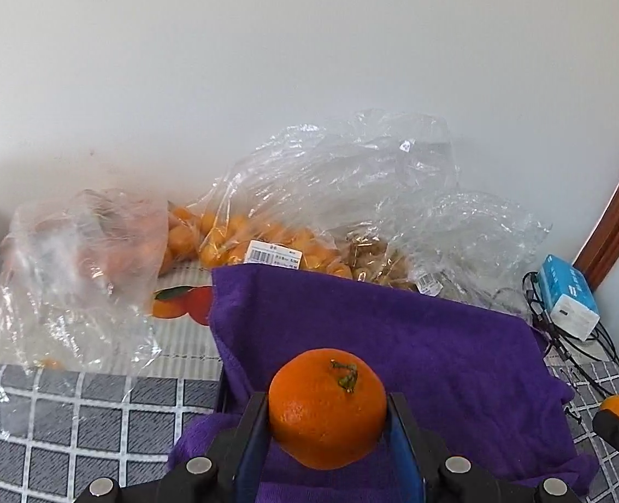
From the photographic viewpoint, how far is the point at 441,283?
14.27 inches

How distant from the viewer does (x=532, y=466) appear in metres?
0.21

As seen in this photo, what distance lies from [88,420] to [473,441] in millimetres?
315

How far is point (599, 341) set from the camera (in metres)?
0.42

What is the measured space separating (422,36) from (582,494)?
0.53 meters

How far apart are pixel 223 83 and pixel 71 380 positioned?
0.32 m

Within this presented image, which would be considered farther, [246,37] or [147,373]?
[246,37]

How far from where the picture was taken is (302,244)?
355 mm

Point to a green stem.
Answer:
[347,380]

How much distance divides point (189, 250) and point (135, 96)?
198 millimetres

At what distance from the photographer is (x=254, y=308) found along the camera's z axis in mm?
289

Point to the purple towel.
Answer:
(404,352)

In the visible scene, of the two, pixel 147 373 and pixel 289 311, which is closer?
pixel 147 373

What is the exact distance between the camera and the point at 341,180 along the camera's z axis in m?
0.38

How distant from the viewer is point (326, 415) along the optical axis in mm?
90

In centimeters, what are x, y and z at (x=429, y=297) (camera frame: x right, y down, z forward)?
(12.4, 4.5, 33.3)

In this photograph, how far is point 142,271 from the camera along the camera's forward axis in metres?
0.26

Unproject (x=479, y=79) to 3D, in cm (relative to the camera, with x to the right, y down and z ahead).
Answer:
(20.9, -23.3, 35.3)

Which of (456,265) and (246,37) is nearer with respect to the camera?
(246,37)
